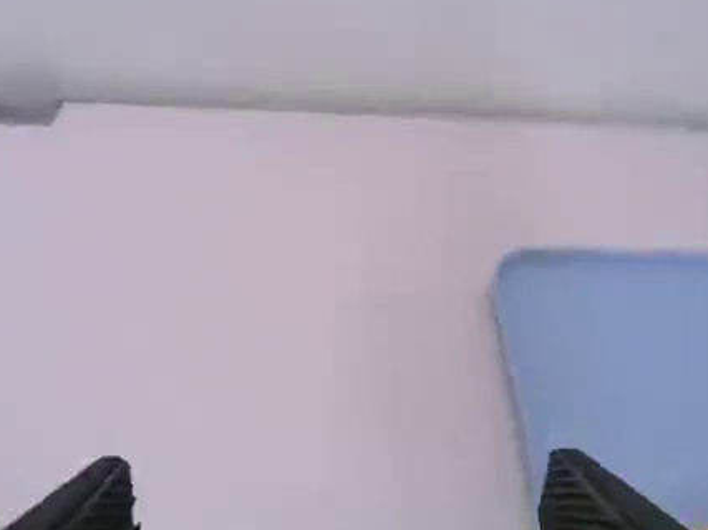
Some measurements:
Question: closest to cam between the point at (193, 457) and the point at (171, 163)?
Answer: The point at (193, 457).

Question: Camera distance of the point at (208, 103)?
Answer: Approximately 54.5 cm.

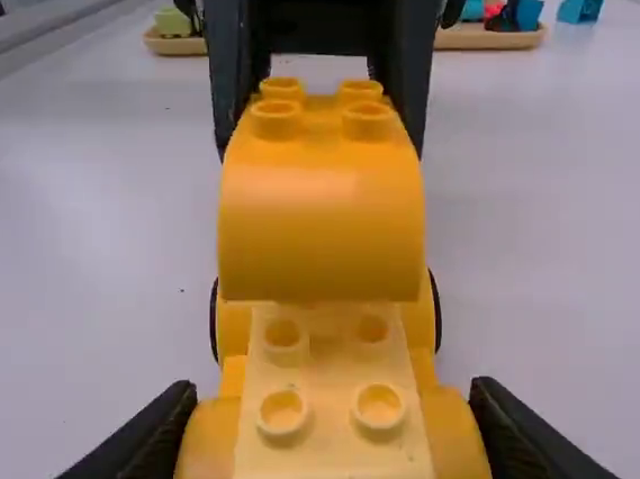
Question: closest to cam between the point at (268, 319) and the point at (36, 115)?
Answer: The point at (268, 319).

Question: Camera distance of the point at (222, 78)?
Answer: Approximately 9.2 cm.

